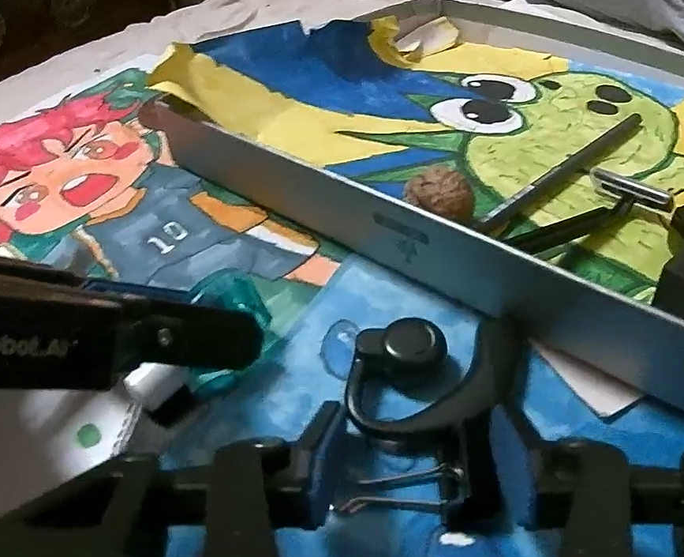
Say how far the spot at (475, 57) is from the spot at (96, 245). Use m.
The direct distance between the spot at (475, 57) and the spot at (96, 245) works out to 0.283m.
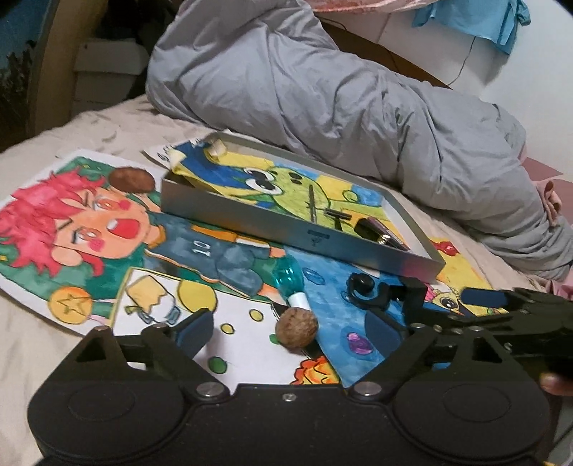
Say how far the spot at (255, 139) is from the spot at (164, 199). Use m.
The direct distance between the spot at (255, 139) and the spot at (164, 199) works out to 0.372m.
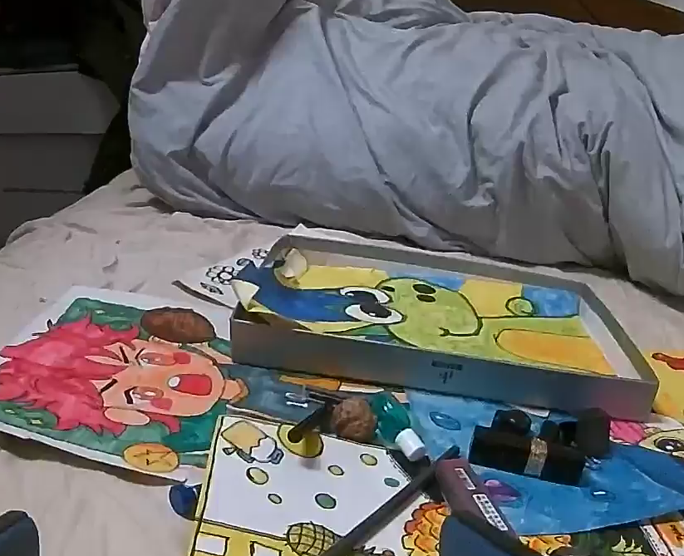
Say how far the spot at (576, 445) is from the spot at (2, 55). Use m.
The direct distance between the spot at (576, 445) and the spot at (2, 55) works out to 1.260m.
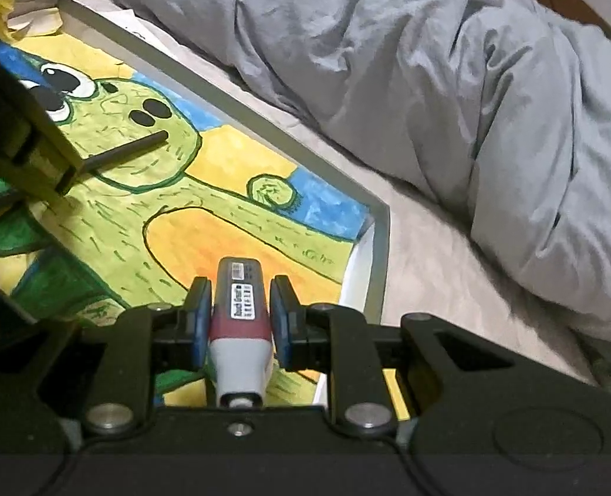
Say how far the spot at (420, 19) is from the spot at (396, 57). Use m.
The direct distance between the spot at (420, 19) and the spot at (396, 57) works out to 0.048m.
